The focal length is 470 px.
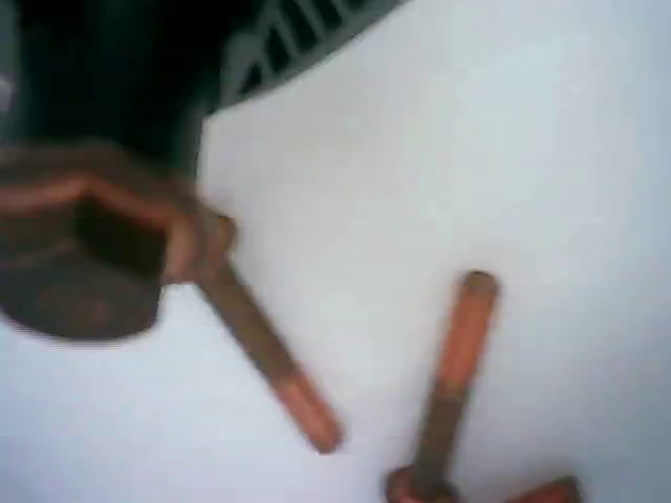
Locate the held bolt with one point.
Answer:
(263, 357)

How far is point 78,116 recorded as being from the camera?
0.176ft
